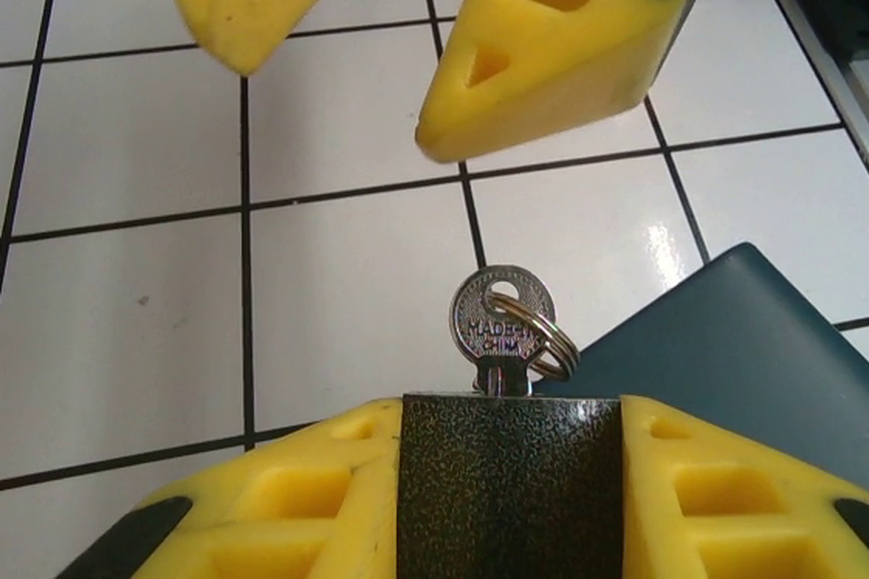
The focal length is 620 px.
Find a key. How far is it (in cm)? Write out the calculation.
Location: (499, 321)
Edges: (451, 331), (539, 331)
Size in pixels = 539 - 451 = 88 px
Physical size: about 1.5 cm
Depth = focal length * physical size / size in pixels = 620 * 1.5 / 88 = 10.6 cm
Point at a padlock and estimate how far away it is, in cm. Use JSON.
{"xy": [511, 488], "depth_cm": 8.3}
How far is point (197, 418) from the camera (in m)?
0.232
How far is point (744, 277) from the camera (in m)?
0.121
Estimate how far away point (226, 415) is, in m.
0.234
